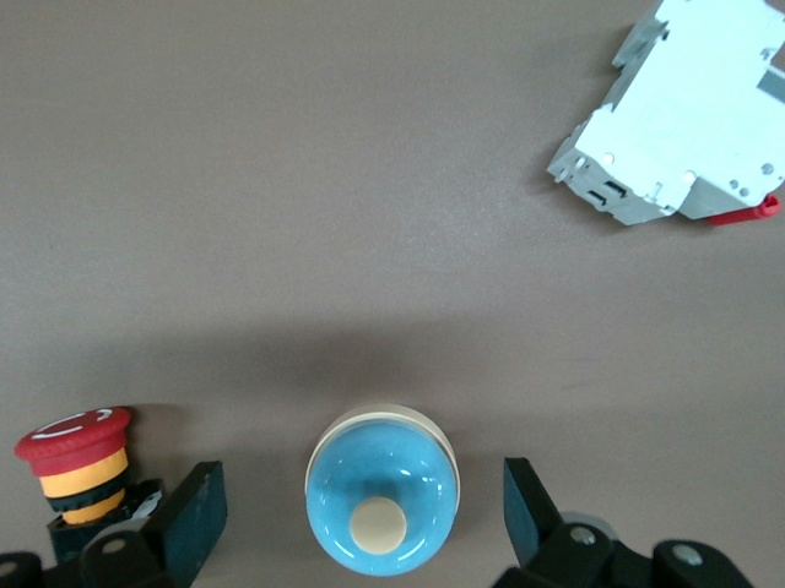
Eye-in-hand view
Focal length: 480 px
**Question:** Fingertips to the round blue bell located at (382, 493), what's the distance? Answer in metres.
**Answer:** 0.013 m

